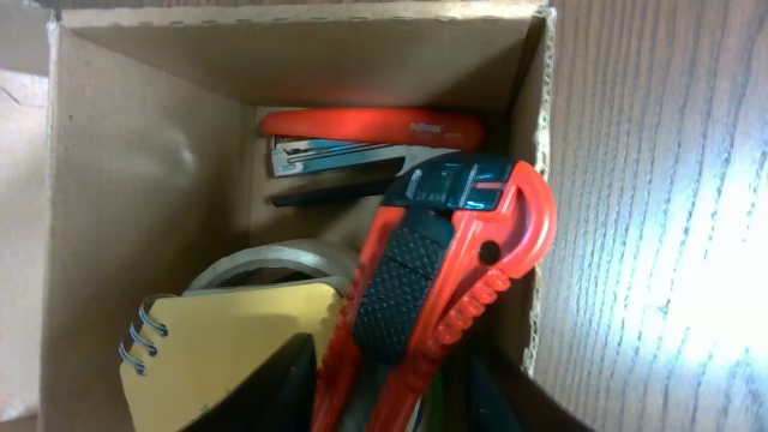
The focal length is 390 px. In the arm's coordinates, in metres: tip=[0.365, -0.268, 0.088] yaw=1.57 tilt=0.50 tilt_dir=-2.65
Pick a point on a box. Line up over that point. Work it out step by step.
Box: pixel (169, 76)
Going straight down, the gripper lands at: (383, 354)
Gap right in the picture ≈ -0.096 m
Gap up in the picture ≈ 0.087 m
Picture right, in the arm's axes = (cos(yaw), sin(yaw)) = (cos(1.57), sin(1.57)) = (0.001, 1.000)
Picture up, in the arm's axes = (-sin(yaw), cos(yaw)) = (-1.000, 0.001)
Move = gap right × picture right + gap up × picture up = -0.096 × (0.001, 1.000) + 0.087 × (-1.000, 0.001) = (-0.087, -0.096) m
Target = tip + move = (0.365, -0.268) + (-0.087, -0.096) = (0.278, -0.364) m
Length of the move = √((-0.087)² + (-0.096)²) = 0.130 m
Lined up before moving (within 0.02 m)? 0.130 ≥ 0.02, so no
